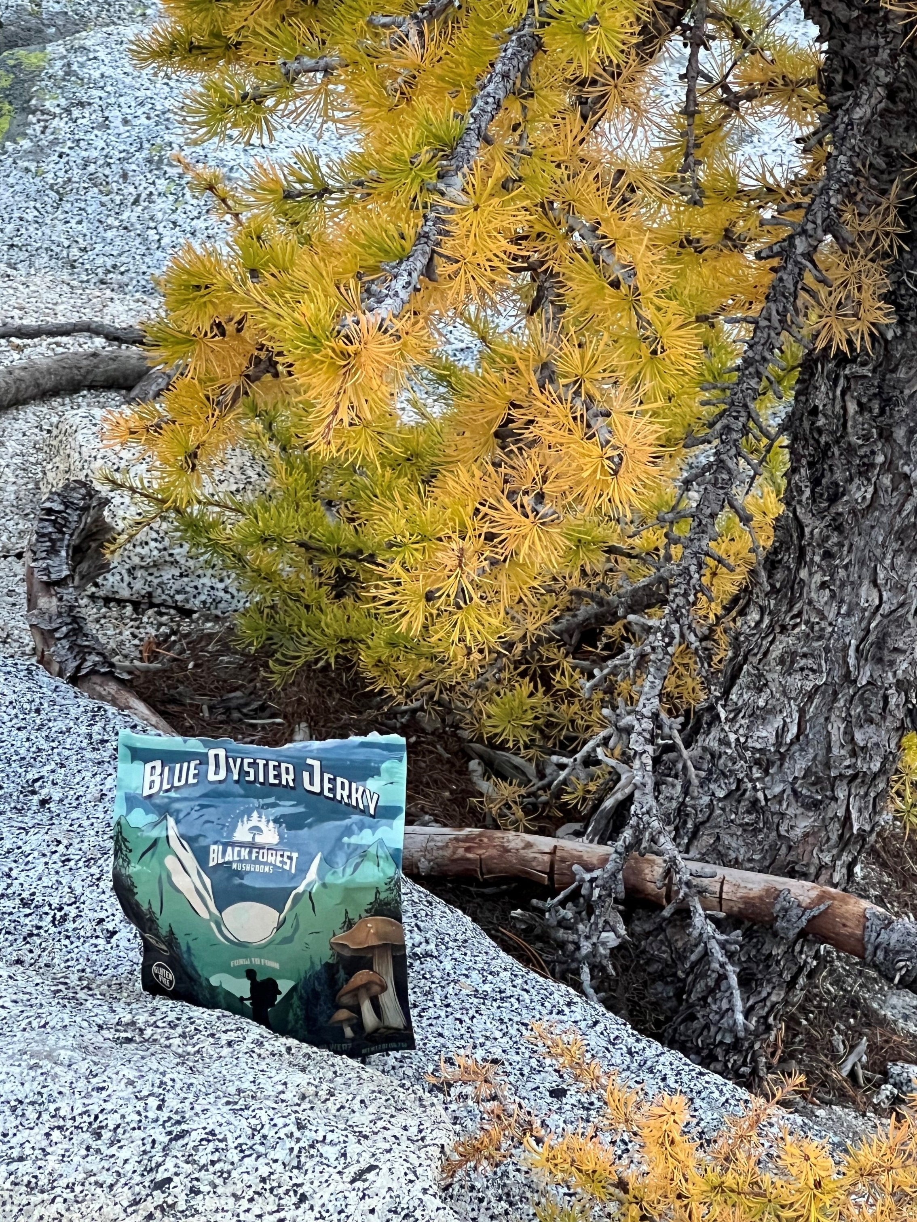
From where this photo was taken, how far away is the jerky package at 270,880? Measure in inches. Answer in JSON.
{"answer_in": 41.9}
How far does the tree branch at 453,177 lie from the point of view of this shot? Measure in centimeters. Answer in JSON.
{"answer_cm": 99.3}
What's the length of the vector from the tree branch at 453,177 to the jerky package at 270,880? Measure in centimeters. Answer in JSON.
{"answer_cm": 44.0}
